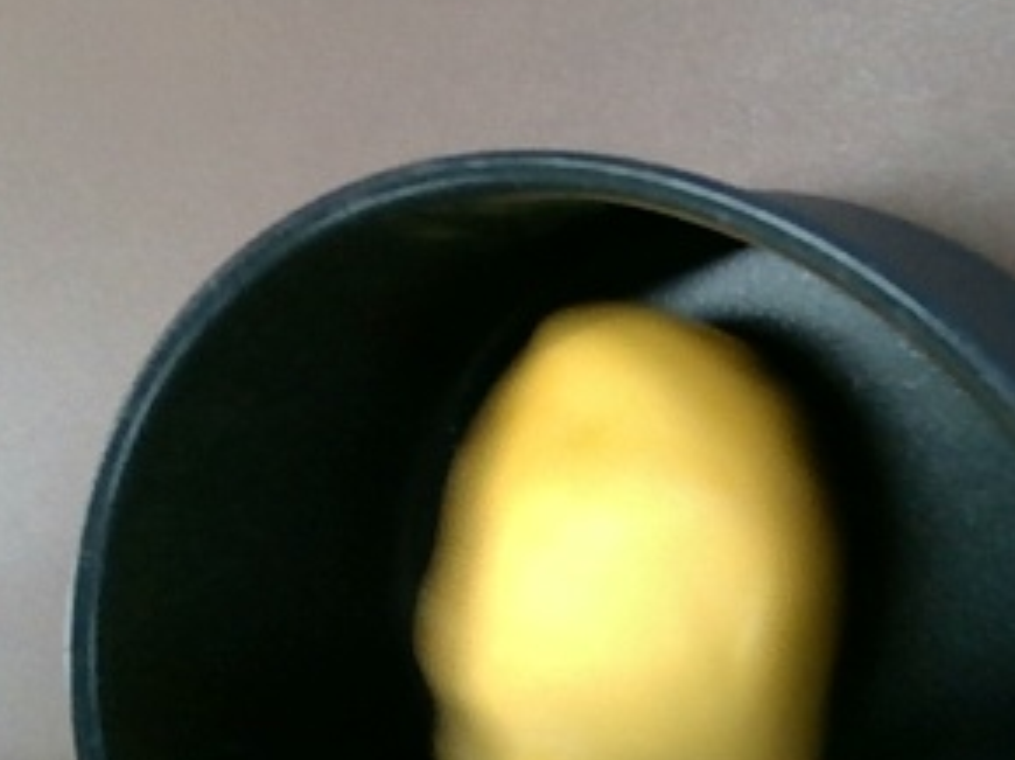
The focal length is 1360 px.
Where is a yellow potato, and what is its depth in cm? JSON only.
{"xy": [631, 583], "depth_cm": 20.1}
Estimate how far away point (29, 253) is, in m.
0.340
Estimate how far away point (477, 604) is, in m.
0.214
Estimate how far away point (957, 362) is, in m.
0.143
